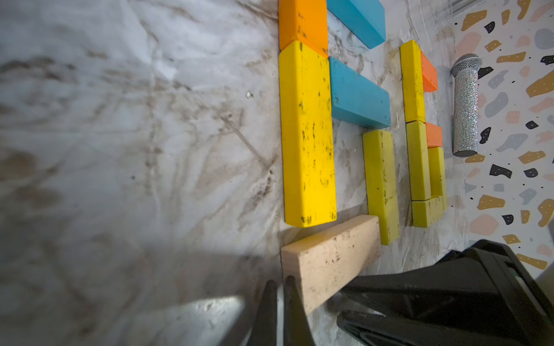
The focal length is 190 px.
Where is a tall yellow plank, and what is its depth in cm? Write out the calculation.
Pixel: (306, 126)
Opposite edges: (303, 44), (311, 226)
Size in the image = √((311 − 303)² + (226 − 44)²) = 182 px
Physical size ≈ 8.9 cm
Distance = focal length × physical size ÷ size in the image = 190 × 8.9 ÷ 182 = 9.3 cm
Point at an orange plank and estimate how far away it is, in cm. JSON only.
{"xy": [433, 130], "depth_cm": 27.6}
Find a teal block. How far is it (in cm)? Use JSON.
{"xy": [360, 102], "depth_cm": 14.0}
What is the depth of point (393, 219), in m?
0.167
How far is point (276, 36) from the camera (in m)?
0.110
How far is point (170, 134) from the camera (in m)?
0.073
